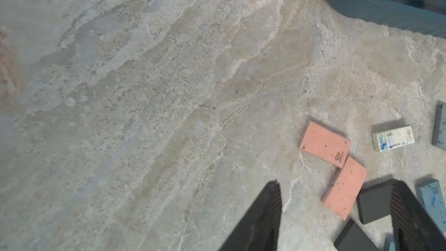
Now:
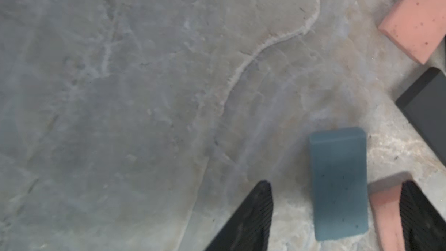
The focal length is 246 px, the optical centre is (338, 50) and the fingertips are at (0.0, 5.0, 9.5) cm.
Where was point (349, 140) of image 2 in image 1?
out of view
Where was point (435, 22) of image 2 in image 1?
[348, 196]
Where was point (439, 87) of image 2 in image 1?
[354, 232]
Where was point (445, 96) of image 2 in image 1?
[358, 237]
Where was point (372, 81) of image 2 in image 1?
[320, 233]
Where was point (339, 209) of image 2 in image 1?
out of view
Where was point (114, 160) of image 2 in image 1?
out of view
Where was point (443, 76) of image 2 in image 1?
[356, 225]
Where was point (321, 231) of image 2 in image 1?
out of view
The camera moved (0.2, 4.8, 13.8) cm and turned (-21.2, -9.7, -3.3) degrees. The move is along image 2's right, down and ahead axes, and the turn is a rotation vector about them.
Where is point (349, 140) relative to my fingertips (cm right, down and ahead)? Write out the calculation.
Same point in image 1: out of view, so can't triangulate
Estimated depth ~ 10.5 cm
Right of the camera ~ 0.5 cm
Down from the camera ~ 3.6 cm
Offset = (right, down, depth) - fingertips = (0.5, 3.6, 10.5) - (0.0, 5.0, 9.5) = (0.5, -1.4, 1.0) cm
If I closed now, would that point be between the fingertips? no
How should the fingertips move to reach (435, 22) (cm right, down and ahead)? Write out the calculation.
Same point in image 1: (348, 196)
Lens distortion: small, but non-square pixels can throw off triangulation
Estimated depth ~ 10.6 cm
Right of the camera = (x - centre x) * depth / focal length = (435 - 338) * 10.6 / 246 = 4.2 cm
Down from the camera = (y - centre y) * depth / focal length = (22 - 50) * 10.6 / 246 = -1.2 cm
Offset = (right, down, depth) - fingertips = (4.2, -1.2, 10.6) - (0.0, 5.0, 9.5) = (4.2, -6.2, 1.1) cm
If I closed now, would that point be between the fingertips? no
